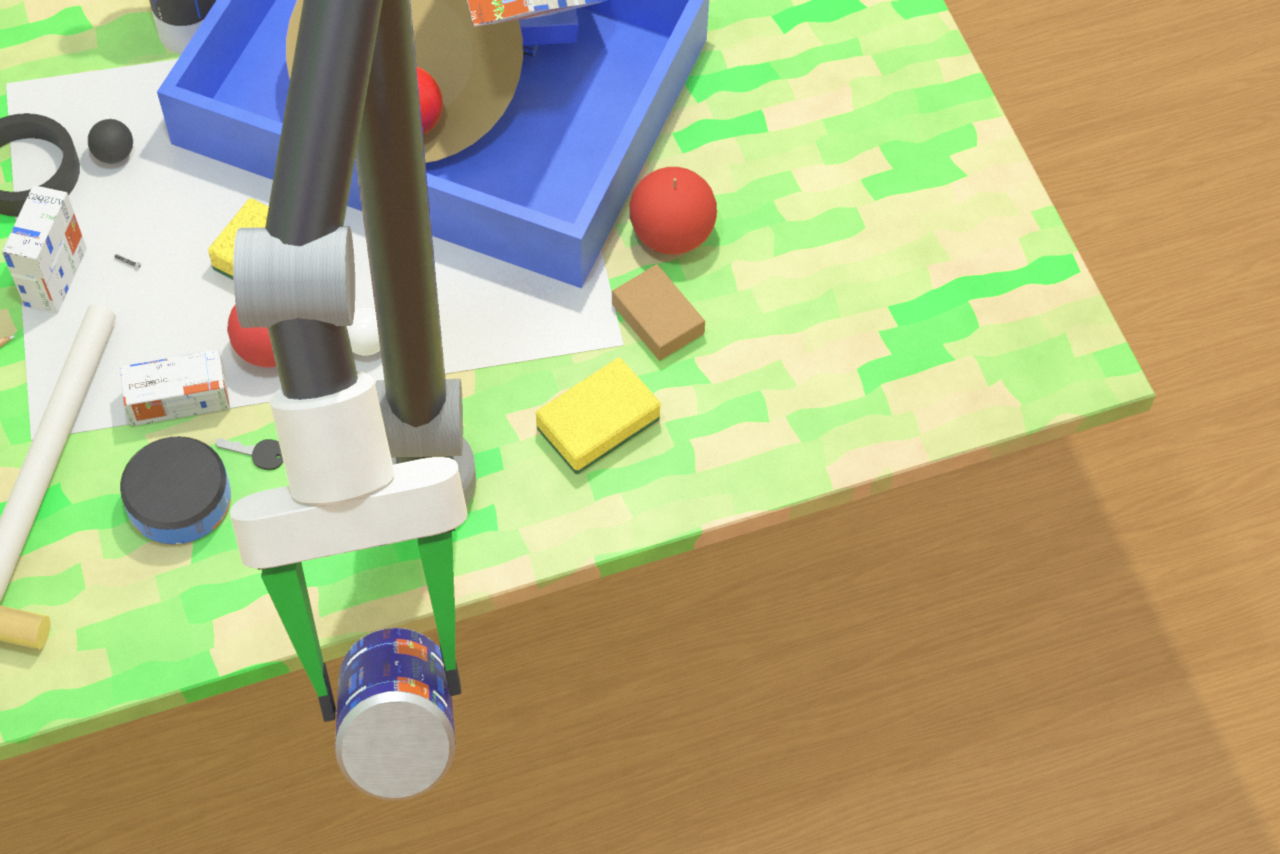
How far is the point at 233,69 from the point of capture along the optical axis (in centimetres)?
197.7

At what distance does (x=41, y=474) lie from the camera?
1743mm

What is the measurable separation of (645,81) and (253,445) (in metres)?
0.504

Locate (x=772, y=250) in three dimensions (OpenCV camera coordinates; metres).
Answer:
(0.116, -0.155, 1.894)

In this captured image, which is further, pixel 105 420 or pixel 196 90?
pixel 196 90

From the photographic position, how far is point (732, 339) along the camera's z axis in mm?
1847

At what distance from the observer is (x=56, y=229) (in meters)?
1.802

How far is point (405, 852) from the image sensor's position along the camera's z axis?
2.318m

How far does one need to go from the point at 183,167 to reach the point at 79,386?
0.248 metres

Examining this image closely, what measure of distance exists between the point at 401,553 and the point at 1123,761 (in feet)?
3.307

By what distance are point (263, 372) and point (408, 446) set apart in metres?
0.222

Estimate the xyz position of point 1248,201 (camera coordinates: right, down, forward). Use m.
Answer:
(0.781, -0.289, 2.766)

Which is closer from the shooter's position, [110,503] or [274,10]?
[110,503]

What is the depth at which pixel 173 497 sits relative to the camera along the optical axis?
5.650 ft

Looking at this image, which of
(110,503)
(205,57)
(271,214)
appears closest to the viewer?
(271,214)

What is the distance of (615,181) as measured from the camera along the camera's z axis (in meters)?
1.850

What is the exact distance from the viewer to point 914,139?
1.957m

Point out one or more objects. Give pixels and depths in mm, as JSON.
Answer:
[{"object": "can", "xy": [175, 490], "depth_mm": 1725}]
